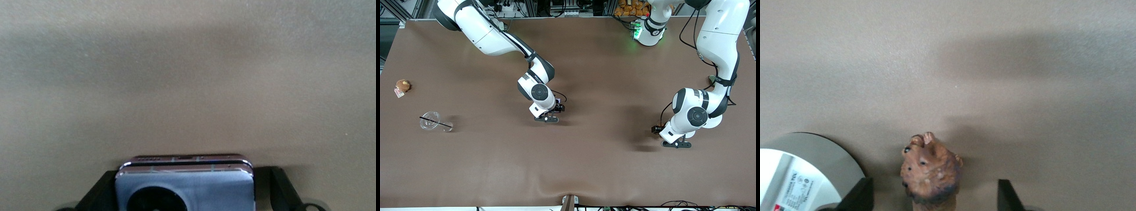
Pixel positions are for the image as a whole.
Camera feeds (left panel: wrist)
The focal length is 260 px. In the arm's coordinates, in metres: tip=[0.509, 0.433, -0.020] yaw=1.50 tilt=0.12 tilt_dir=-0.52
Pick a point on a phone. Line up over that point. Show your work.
Phone: pixel (185, 201)
Spot straight below the gripper: (195, 173)
Error right in the picture ≈ -0.001 m
Error up in the picture ≈ 0.006 m (measured parallel to the ground, though from here the point appears below the landing spot)
Picture right, in the arm's axes = (cos(yaw), sin(yaw)) = (cos(1.50), sin(1.50)) = (0.071, 0.997)
Picture up, in the arm's axes = (-sin(yaw), cos(yaw)) = (-0.997, 0.071)
Move = error right × picture right + error up × picture up = -0.001 × (0.071, 0.997) + 0.006 × (-0.997, 0.071) = (-0.006, -0.001) m
Goal = tip + move = (0.509, 0.433) + (-0.006, -0.001) = (0.503, 0.432) m
Length of the move = √((-0.006)² + (-0.001)²) = 0.006 m
Lined up already (within 0.02 m)? 0.006 < 0.02, so yes
